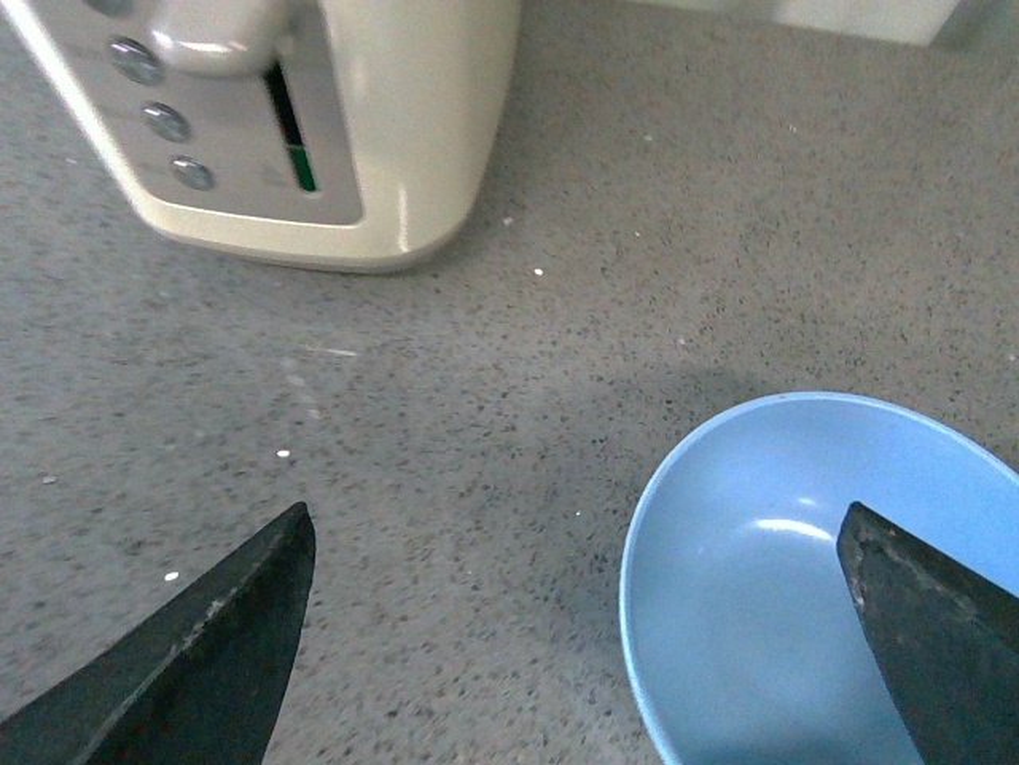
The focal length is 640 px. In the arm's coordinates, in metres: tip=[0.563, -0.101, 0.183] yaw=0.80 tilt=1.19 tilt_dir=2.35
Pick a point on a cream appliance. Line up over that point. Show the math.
Cream appliance: pixel (316, 134)
Where the gripper would land: (508, 703)
Error right in the image ≈ -0.069 m
Error up in the image ≈ 0.138 m
Image right, in the arm's axes = (cos(yaw), sin(yaw)) = (cos(0.80), sin(0.80)) = (0.697, 0.717)
Image up, in the arm's axes = (-sin(yaw), cos(yaw)) = (-0.717, 0.697)
Move = error right · image right + error up · image up = -0.069 · (0.697, 0.717) + 0.138 · (-0.717, 0.697) = (-0.147, 0.047) m
Goal = tip + move = (0.563, -0.101) + (-0.147, 0.047) = (0.416, -0.054) m
Distance to move = √((-0.147)² + 0.047²) = 0.154 m
Lined up already (within 0.02 m)? 0.154 ≥ 0.02, so no
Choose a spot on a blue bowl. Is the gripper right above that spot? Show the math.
Blue bowl: pixel (752, 668)
Where the gripper would land: (508, 703)
Error right in the image ≈ 0.077 m
Error up in the image ≈ 0.009 m
Image right, in the arm's axes = (cos(yaw), sin(yaw)) = (cos(0.80), sin(0.80)) = (0.697, 0.717)
Image up, in the arm's axes = (-sin(yaw), cos(yaw)) = (-0.717, 0.697)
Move = error right · image right + error up · image up = 0.077 · (0.697, 0.717) + 0.009 · (-0.717, 0.697) = (0.047, 0.061) m
Goal = tip + move = (0.563, -0.101) + (0.047, 0.061) = (0.610, -0.040) m
Distance to move = √(0.047² + 0.061²) = 0.077 m
Lined up (within 0.02 m)? 0.077 ≥ 0.02, so no
